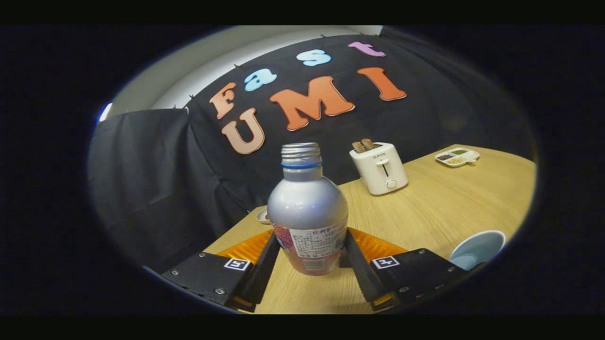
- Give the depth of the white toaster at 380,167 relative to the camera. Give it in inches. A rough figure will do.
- ~17 in
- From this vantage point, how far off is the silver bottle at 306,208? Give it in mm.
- ~99 mm
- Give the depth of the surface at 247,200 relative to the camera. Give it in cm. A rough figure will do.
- ~120 cm
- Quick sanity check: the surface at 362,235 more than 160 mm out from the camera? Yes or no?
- no
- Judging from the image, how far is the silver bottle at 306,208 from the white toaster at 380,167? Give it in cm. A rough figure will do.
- ~39 cm
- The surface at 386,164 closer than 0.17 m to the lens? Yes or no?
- no
